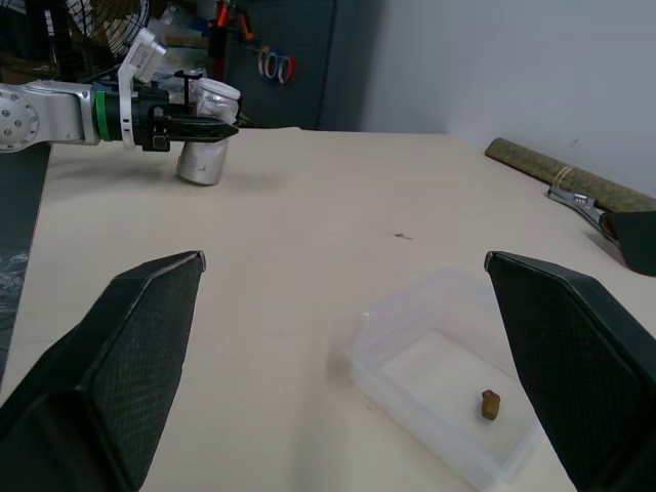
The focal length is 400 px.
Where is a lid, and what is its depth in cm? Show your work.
Pixel: (208, 84)
Endpoints: (199, 80), (240, 96)
Span in pixels = sqrt((240 - 199)^2 + (96 - 80)^2) = 44 px
Real span: about 4.5 cm
Depth = focal length * real span / span in pixels = 400 * 4.5 / 44 = 40.9 cm
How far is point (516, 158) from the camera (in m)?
0.765
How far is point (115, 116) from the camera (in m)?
0.397
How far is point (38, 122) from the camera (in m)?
0.378
